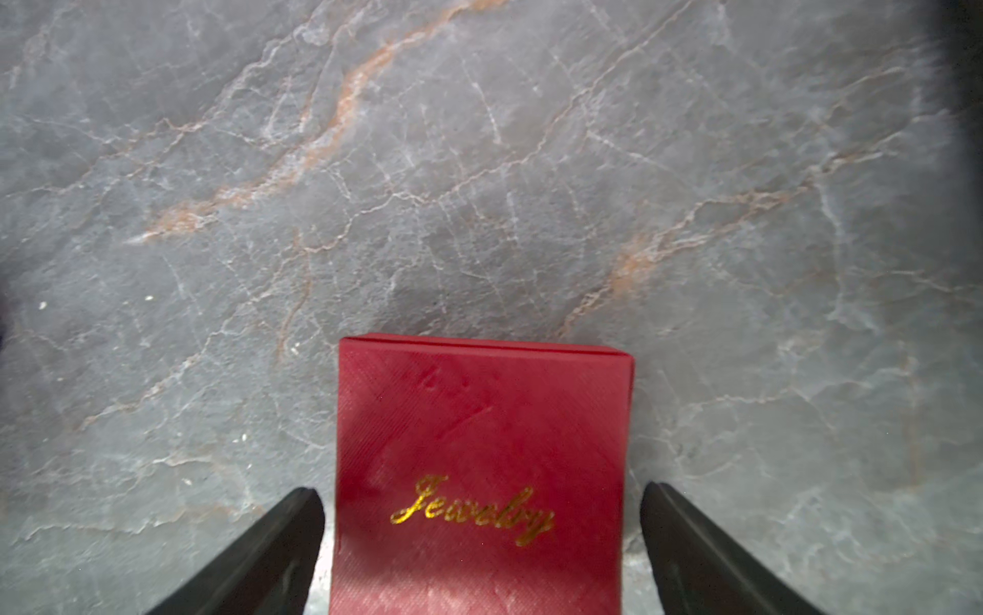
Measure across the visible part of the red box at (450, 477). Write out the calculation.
True span ≈ 8.0 cm
Endpoints: (337, 473), (623, 484)
Apparent span = √((623 − 337)² + (484 − 473)²) = 286 px
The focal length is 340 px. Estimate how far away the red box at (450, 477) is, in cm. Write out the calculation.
Distance from the camera = focal length × true span ÷ apparent span = 340 × 8.0 ÷ 286 = 9.5 cm
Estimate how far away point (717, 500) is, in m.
0.109
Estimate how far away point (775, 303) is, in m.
0.107
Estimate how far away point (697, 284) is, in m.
0.110
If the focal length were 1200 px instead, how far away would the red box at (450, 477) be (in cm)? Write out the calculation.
Distance from the camera = focal length × true span ÷ apparent span = 1200 × 8.0 ÷ 286 = 33.6 cm
